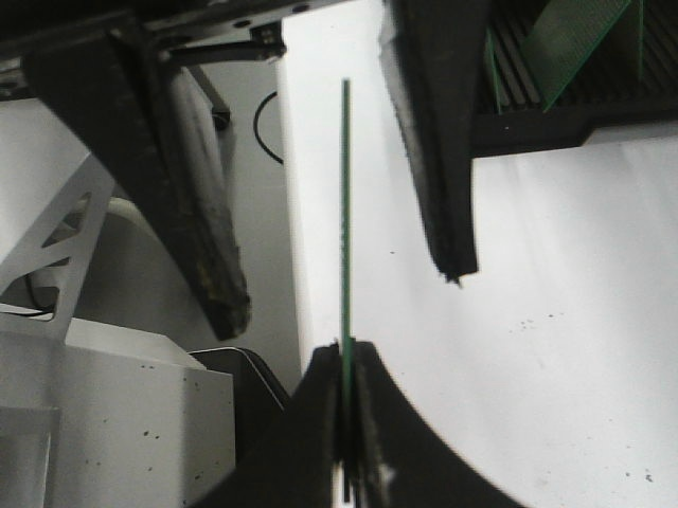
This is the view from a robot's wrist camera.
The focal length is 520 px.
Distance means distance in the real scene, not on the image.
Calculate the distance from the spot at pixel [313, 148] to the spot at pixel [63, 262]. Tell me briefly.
Just about 26.9 centimetres.
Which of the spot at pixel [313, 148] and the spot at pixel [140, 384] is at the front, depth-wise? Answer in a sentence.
The spot at pixel [313, 148] is closest.
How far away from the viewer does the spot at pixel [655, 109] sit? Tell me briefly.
Estimated at 34.0 centimetres.
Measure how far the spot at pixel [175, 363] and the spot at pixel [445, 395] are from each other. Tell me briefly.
52.5 centimetres
